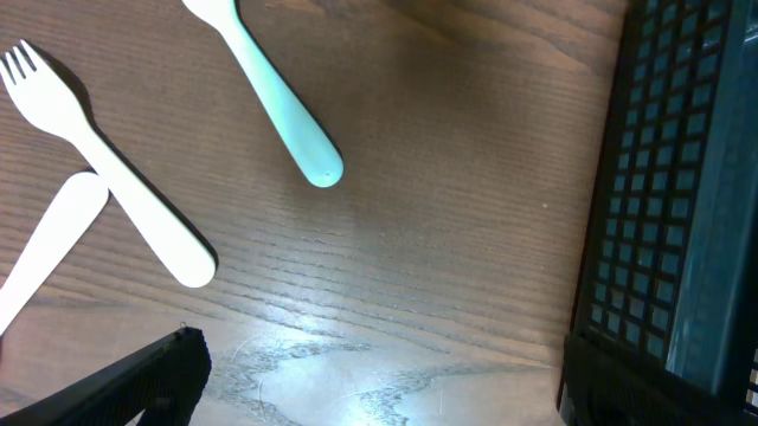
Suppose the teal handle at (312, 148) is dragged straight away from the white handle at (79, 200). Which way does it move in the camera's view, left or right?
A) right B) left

A

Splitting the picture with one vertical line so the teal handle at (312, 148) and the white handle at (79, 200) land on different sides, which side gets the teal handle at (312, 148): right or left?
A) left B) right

B

